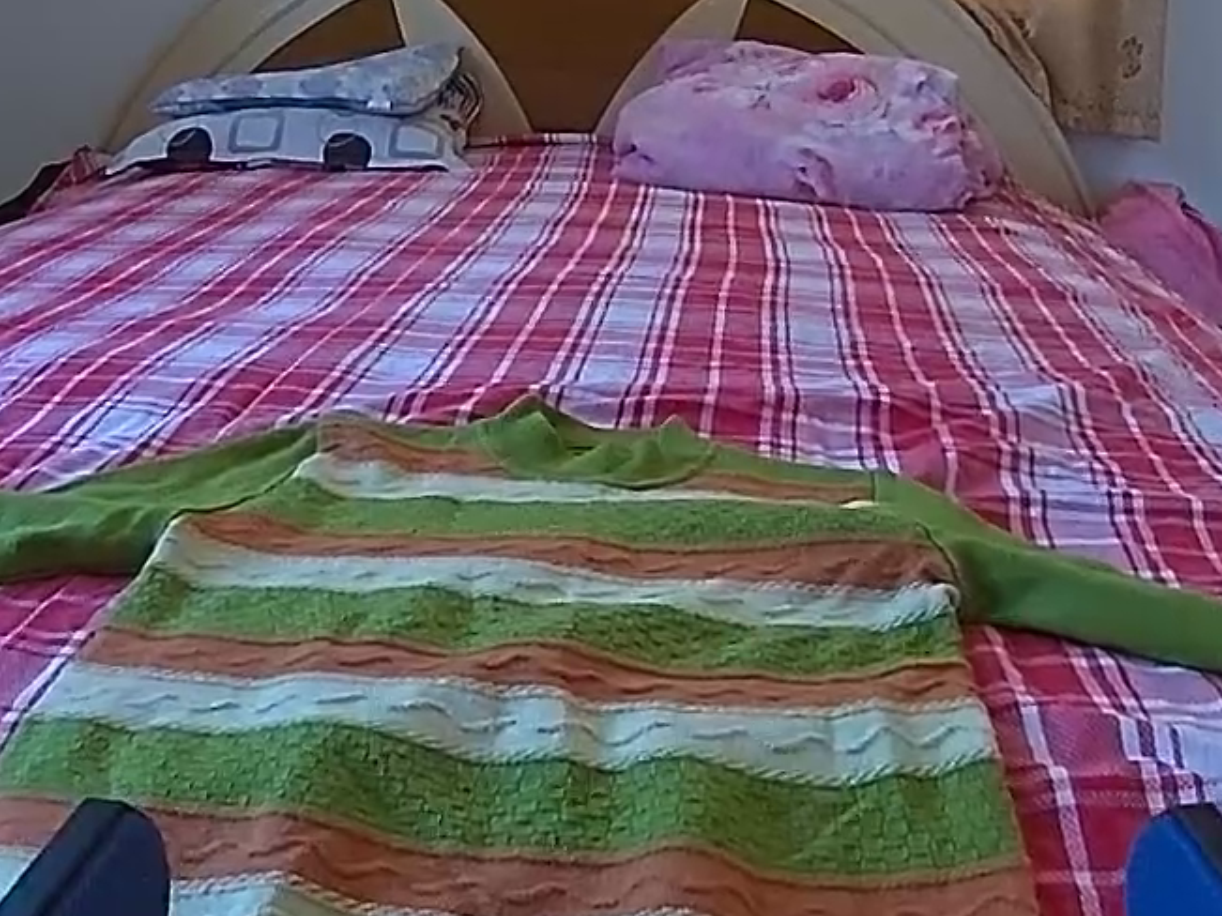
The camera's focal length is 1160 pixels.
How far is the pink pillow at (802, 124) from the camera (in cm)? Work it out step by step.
True size ≈ 58.5 cm
Opposite edges: (622, 105), (990, 144)
Apparent size = √((990 − 622)² + (144 − 105)²) = 370 px
Distance from the camera = focal length × true size ÷ apparent size = 1160 × 58.5 ÷ 370 = 183.4 cm
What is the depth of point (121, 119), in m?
2.059
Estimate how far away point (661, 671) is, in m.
0.480
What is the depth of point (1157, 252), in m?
1.894
